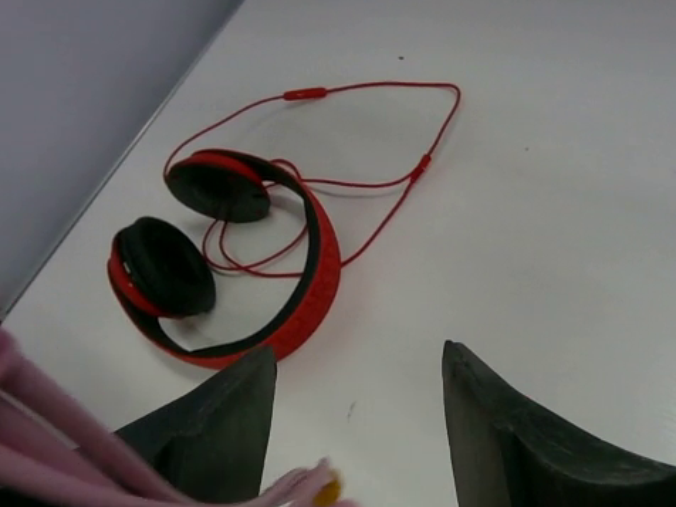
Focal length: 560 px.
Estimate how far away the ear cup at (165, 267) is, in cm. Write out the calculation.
Actual size ~ 8.3 cm
Opposite edges: (136, 222), (195, 313)
Size in the image = sqrt((195 - 136)**2 + (313 - 222)**2) = 108 px
Distance = focal length * actual size / size in the image = 560 * 8.3 / 108 = 43.0 cm
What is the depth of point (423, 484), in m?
0.34
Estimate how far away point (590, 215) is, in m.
0.37
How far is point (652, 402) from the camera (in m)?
0.31
